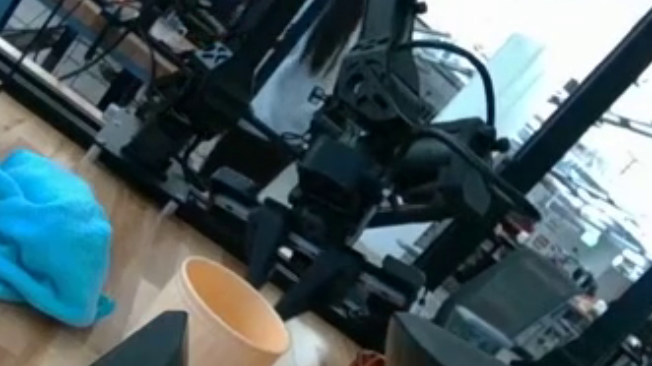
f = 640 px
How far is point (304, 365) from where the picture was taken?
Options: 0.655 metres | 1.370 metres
0.655 metres
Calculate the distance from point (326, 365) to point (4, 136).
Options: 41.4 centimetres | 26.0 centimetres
41.4 centimetres
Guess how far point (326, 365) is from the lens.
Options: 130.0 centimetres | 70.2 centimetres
70.2 centimetres
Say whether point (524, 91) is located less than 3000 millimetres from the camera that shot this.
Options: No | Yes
No
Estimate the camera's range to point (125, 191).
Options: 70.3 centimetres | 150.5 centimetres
70.3 centimetres
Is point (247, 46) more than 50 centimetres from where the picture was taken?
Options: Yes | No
Yes
